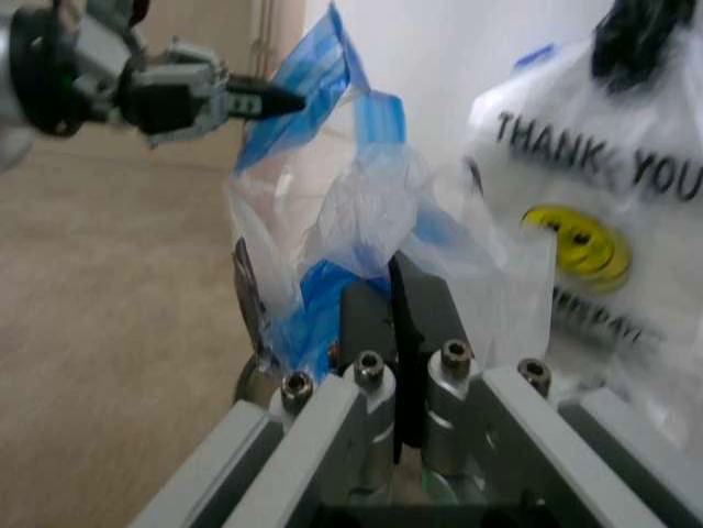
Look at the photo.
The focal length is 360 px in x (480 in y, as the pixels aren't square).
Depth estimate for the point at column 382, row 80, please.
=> Close to 72.2 cm.
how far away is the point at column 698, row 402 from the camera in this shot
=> Roughly 35.7 cm.
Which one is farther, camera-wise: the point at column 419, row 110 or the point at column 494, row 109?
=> It would be the point at column 419, row 110.
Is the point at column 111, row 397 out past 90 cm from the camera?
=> no
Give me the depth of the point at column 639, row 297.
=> It's roughly 39.2 cm from the lens.
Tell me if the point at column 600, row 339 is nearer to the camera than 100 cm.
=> yes
